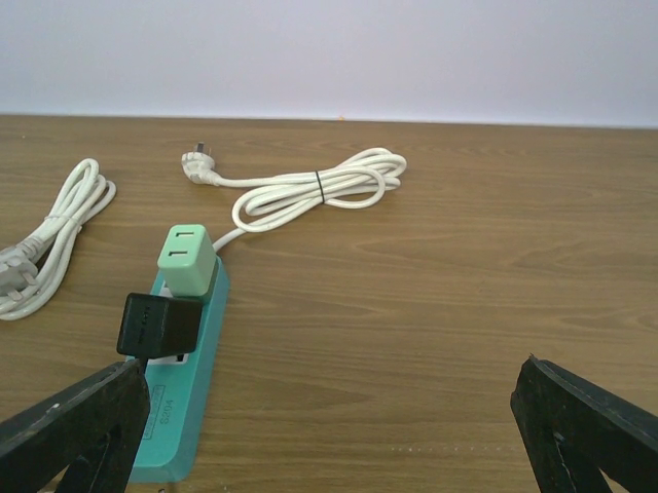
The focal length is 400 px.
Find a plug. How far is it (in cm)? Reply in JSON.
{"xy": [158, 324], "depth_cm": 22.1}
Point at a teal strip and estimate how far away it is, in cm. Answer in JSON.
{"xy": [193, 411], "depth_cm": 25.0}
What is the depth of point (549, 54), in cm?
47.1
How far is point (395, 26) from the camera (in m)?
0.458
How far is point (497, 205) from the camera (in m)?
0.408
